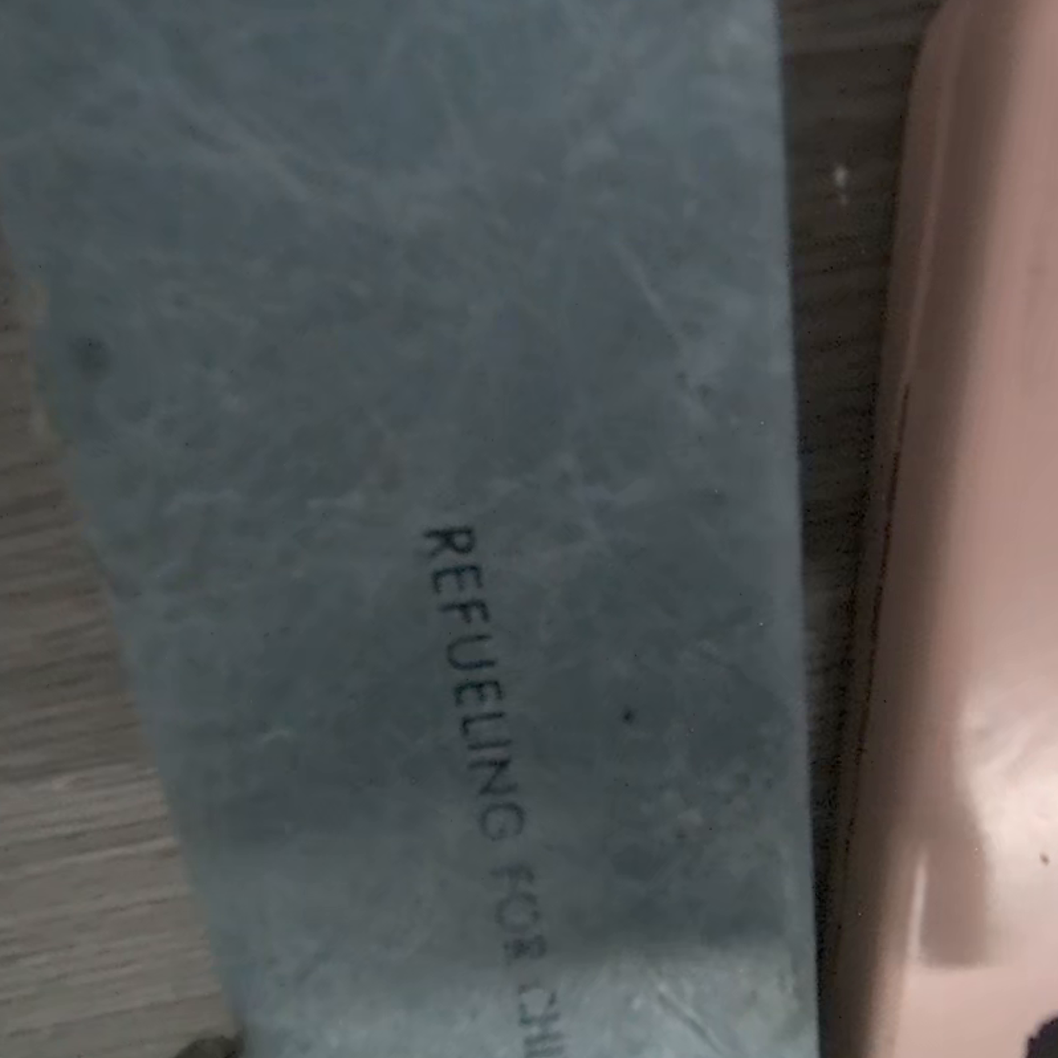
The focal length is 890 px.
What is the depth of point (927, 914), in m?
0.097
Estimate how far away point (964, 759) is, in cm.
9.2
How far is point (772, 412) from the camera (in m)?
0.080
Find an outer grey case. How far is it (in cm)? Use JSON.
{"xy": [378, 127], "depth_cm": 7.1}
